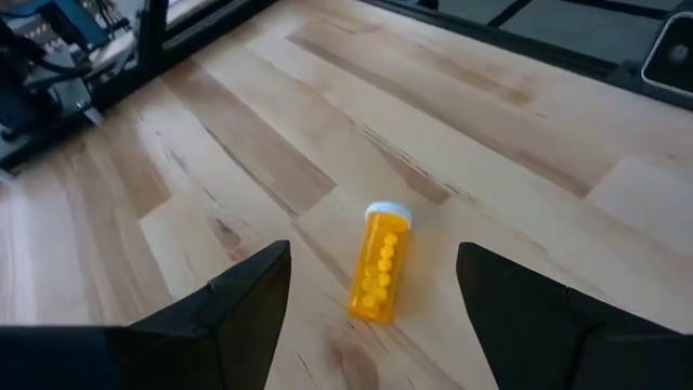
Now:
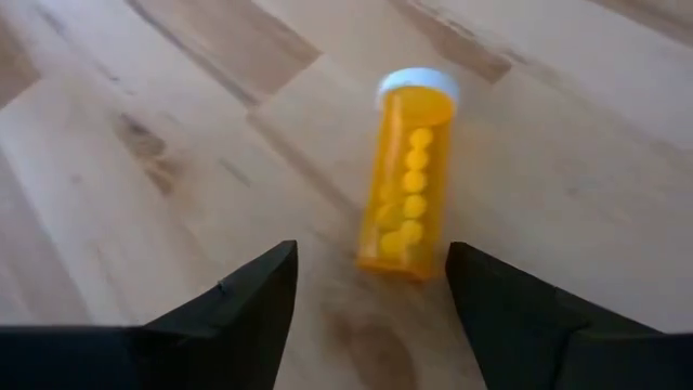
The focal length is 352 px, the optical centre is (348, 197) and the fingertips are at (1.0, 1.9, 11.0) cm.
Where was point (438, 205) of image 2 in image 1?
[396, 280]
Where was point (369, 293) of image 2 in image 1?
[353, 331]
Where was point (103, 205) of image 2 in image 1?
[202, 275]
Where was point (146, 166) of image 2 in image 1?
[229, 252]
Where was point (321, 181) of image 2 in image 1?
[332, 264]
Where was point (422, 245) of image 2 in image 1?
[385, 303]
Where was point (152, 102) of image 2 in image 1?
[234, 213]
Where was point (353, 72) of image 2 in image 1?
[355, 197]
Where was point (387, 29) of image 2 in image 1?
[377, 171]
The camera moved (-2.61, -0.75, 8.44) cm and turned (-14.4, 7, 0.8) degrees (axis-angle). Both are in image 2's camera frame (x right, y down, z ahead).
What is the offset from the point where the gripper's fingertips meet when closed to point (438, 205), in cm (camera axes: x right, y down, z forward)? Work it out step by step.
In image 1: (396, 280)
Lens distortion: small
With the camera's turn undone = (396, 280) rotated by (14.4, -7, -0.8) degrees = (352, 189)
Disparity in x = 352 - 438 = -86 px
Pixels from centre = 352 - 348 = 4 px
Depth = (focal length * move right - pixels from centre * move ahead) / disparity = (352 * (-2.61) - 4 * 8.44) / (-86) = (-918.72 - 33.76) / (-86) = -952.48 / (-86) = 11.1 cm
Right of the camera = (x - centre x) * depth / focal length = (438 - 348) * 11.1 / 352 = 2.8 cm
Down from the camera = (y - centre y) * depth / focal length = (205 - 197) * 11.1 / 352 = 0.3 cm
From the fingertips = (right, down, depth) - fingertips = (2.8, 0.3, 11.1) - (1.0, 1.9, 11.0) = (1.8, -1.6, 0.1) cm
If I closed now, would that point be between the fingertips? maybe
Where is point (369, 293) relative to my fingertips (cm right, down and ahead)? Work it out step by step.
In image 1: (353, 331)
Lens distortion: small
With the camera's turn undone = (353, 331) rotated by (14.4, -7, -0.8) degrees = (312, 237)
Disparity in x = 312 - 369 = -57 px
Pixels from centre = 312 - 348 = -36 px
Depth = (focal length * move right - pixels from centre * move ahead) / disparity = (352 * (-2.61) - (-36) * 8.44) / (-57) = (-918.72 - (-303.84)) / (-57) = -614.88 / (-57) = 10.8 cm
Right of the camera = (x - centre x) * depth / focal length = (369 - 348) * 10.8 / 352 = 0.6 cm
Down from the camera = (y - centre y) * depth / focal length = (293 - 197) * 10.8 / 352 = 2.9 cm
From the fingertips = (right, down, depth) - fingertips = (0.6, 2.9, 10.8) - (1.0, 1.9, 11.0) = (-0.4, 1.0, -0.2) cm
If I closed now, would that point be between the fingertips? yes
